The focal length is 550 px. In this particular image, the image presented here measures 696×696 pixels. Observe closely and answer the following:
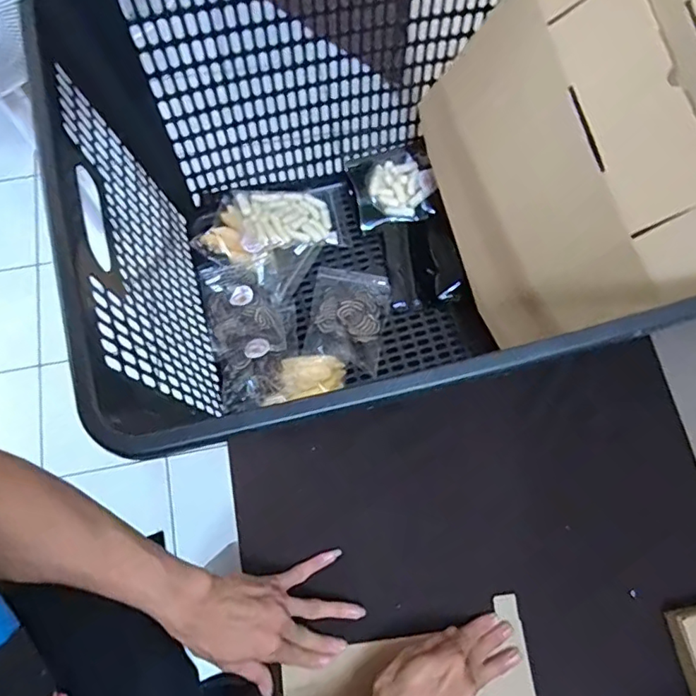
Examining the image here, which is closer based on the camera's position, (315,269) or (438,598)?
(438,598)

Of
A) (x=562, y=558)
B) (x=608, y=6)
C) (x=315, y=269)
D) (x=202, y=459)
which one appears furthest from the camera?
(x=202, y=459)

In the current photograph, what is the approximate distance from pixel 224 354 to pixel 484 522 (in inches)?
14.13

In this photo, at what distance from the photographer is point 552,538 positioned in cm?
62.3

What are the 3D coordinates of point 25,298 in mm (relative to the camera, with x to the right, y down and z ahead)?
(-1165, -177, 1985)

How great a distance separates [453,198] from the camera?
25.80 inches

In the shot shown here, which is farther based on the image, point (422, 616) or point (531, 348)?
point (422, 616)

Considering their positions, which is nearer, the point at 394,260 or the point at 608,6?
the point at 608,6

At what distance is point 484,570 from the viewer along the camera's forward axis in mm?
616

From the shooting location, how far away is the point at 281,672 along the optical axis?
1.842 ft

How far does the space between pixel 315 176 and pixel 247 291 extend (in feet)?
0.654

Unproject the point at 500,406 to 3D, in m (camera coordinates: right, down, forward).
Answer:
(0.179, 0.068, 0.647)

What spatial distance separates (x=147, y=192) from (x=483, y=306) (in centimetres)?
39.6

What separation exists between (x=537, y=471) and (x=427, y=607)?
19.7 centimetres

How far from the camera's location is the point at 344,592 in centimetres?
59.5

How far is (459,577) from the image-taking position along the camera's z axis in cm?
61.3

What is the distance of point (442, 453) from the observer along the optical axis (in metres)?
0.644

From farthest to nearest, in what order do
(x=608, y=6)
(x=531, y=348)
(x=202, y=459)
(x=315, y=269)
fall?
(x=202, y=459) → (x=315, y=269) → (x=608, y=6) → (x=531, y=348)

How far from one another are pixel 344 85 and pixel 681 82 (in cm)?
35.4

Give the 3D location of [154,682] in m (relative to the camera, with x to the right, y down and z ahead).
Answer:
(-0.161, 0.280, 0.460)

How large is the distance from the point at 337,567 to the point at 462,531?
0.147 meters

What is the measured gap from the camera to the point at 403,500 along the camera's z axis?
0.633 meters

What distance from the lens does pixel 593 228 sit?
0.495 metres
